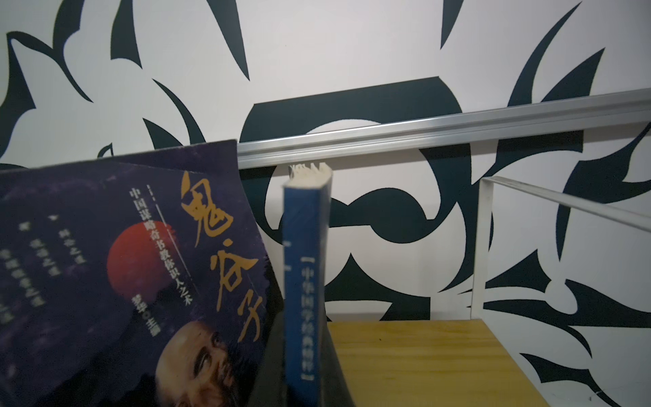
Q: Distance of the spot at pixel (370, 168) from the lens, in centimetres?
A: Roughly 31.0 centimetres from the viewpoint.
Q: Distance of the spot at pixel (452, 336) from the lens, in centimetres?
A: Roughly 23.5 centimetres from the viewpoint.
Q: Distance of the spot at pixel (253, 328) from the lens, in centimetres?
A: Roughly 17.6 centimetres from the viewpoint.
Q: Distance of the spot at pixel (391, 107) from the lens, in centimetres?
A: Roughly 28.3 centimetres from the viewpoint.
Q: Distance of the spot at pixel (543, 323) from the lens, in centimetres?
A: Roughly 33.7 centimetres from the viewpoint.
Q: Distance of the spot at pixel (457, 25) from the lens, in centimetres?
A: Roughly 25.2 centimetres from the viewpoint.
